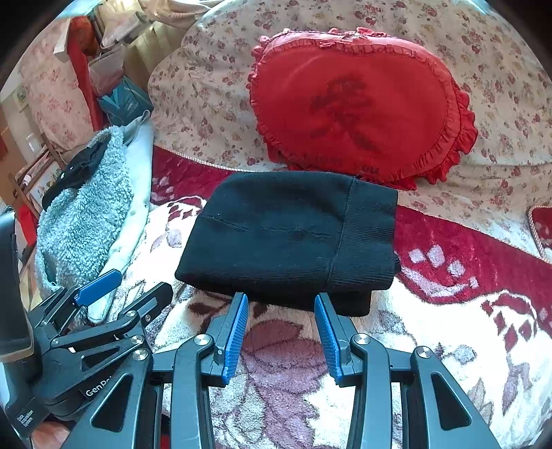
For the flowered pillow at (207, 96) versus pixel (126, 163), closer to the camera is pixel (126, 163).
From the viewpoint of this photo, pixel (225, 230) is 21.4 cm away.
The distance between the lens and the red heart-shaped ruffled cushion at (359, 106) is 25.6 cm.
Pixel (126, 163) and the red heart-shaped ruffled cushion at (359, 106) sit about 48.7 cm from each other.
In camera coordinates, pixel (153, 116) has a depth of 64.4 cm.
